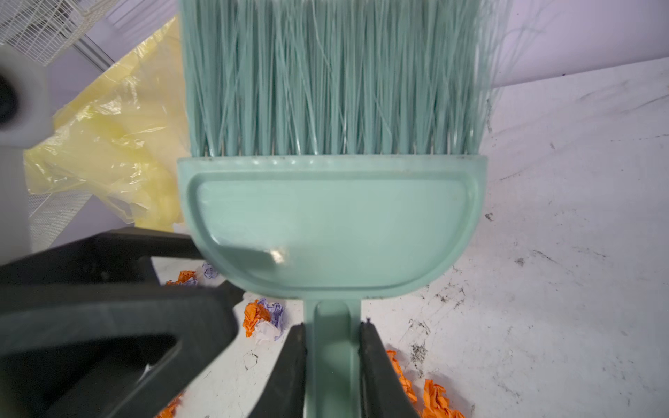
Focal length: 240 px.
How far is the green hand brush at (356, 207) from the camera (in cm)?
9.2
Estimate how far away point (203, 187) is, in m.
0.090
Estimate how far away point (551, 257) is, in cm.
23.8
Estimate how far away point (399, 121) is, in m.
0.088
